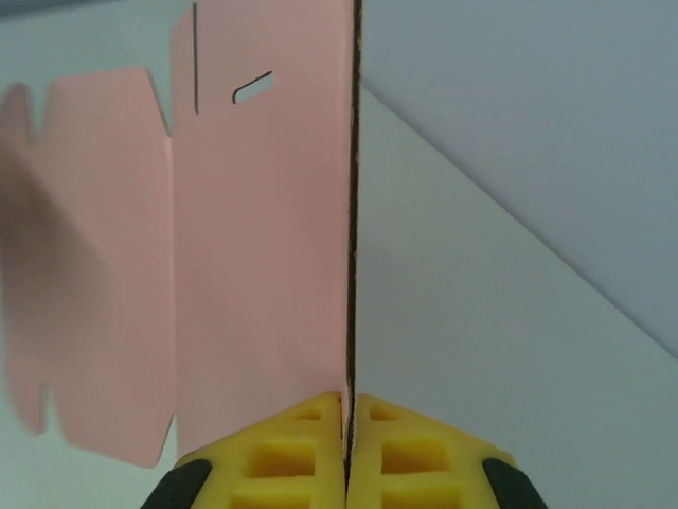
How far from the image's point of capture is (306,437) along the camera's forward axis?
0.071m

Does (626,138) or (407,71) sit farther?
(407,71)

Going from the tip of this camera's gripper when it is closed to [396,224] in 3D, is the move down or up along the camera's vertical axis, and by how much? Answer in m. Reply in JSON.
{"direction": "up", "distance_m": 0.074}

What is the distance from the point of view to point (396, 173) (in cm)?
58.2

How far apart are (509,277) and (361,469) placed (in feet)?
1.708

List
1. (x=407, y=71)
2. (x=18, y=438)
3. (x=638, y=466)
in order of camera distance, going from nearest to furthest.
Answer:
(x=18, y=438) < (x=638, y=466) < (x=407, y=71)

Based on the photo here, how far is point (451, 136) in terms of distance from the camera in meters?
0.614

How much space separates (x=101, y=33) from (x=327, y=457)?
701mm

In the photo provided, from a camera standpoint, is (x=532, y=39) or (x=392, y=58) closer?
(x=532, y=39)

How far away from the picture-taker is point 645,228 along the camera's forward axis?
0.487 m

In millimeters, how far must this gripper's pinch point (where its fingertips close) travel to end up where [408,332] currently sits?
373

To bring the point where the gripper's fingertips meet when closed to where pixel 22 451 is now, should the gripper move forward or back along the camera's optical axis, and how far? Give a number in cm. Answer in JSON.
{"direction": "forward", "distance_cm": 22.1}

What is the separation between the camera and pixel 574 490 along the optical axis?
16.16 inches

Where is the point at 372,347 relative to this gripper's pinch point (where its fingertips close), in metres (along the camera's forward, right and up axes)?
(0.342, 0.032, -0.062)

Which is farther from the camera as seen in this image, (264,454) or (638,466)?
(638,466)

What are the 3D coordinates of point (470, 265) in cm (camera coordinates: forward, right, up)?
(52.9, 16.6, -1.5)

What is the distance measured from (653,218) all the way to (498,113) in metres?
0.222

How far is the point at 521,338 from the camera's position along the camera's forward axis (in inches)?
19.27

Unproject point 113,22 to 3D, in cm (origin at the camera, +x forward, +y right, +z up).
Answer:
(59.5, -32.9, 33.6)

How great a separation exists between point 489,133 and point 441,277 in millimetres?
220

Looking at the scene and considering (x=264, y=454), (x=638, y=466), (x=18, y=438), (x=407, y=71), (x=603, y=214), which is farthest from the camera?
(x=407, y=71)

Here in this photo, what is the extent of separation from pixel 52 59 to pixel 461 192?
57.3 cm

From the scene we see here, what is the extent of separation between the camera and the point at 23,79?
0.498m

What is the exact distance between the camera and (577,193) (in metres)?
0.524

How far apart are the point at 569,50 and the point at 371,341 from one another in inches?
15.02

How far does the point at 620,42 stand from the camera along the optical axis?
41.0cm

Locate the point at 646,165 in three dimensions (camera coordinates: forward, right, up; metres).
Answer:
(0.452, 0.338, 0.097)
